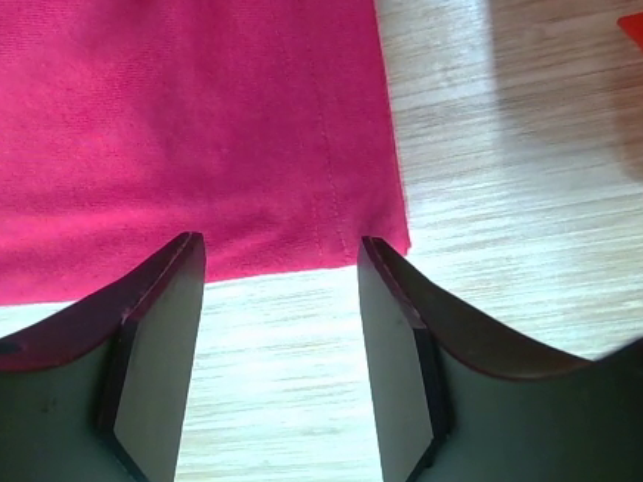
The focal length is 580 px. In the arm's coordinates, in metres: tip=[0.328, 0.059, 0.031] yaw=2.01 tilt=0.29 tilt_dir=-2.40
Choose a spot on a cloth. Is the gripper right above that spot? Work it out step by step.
Cloth: at (98, 36)
Where the gripper would land: (282, 212)
Gap right in the picture: about -0.044 m
Gap up in the picture: about 0.049 m
Picture right, in the arm's axes = (cos(yaw), sin(yaw)) = (cos(2.01), sin(2.01)) = (-0.425, 0.905)
Picture up, in the arm's axes = (-sin(yaw), cos(yaw)) = (-0.905, -0.425)
Move = gap right * picture right + gap up * picture up = -0.044 * (-0.425, 0.905) + 0.049 * (-0.905, -0.425) = (-0.026, -0.061) m
Goal = tip + move = (0.328, 0.059) + (-0.026, -0.061) = (0.302, -0.002) m
Distance to move = sqrt((-0.026)^2 + (-0.061)^2) = 0.066 m
Lined up (within 0.02 m)? 0.066 >= 0.02, so no
